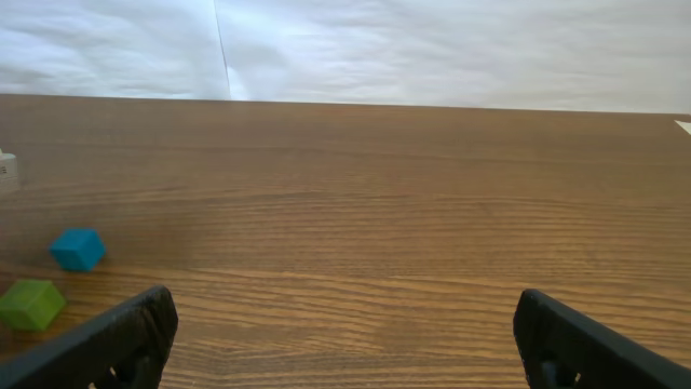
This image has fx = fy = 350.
Q: Am I right that the blue cube at pixel (79,249) is wider than 2.4 centimeters?
A: Yes.
Q: For this image, determine the depth of the blue cube at pixel (79,249). Give it in cm. Number only.
A: 30.3
Q: what depth is the green cube at pixel (30,305) at
Give it in cm. Number only.
A: 25.6
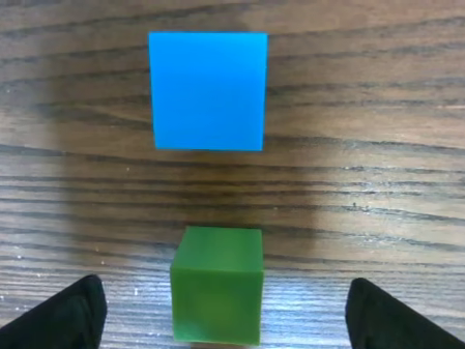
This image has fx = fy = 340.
Q: Am I right that the green cube at pixel (216,271) is wider than 1 centimeter?
A: Yes.
Q: For this image, determine the depth of the green cube at pixel (216,271). Give it in cm. Number only.
A: 9.2
Q: what depth is the blue cube at pixel (208,90) at
Give it in cm. Number only.
A: 7.5
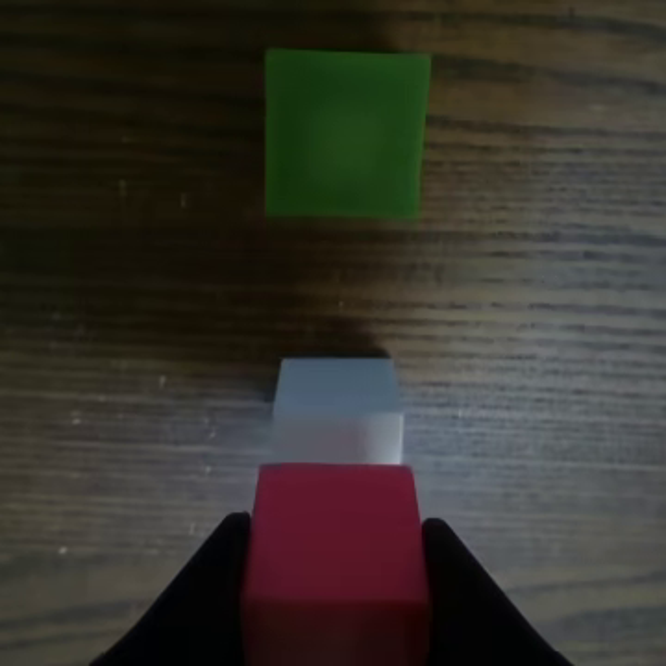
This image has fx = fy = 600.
Q: For this image, determine the depth of the green cube at pixel (346,134). Give it in cm. Number only.
A: 9.7
Q: what depth is the red cube at pixel (333,578) at
Give it in cm. Number only.
A: 7.9
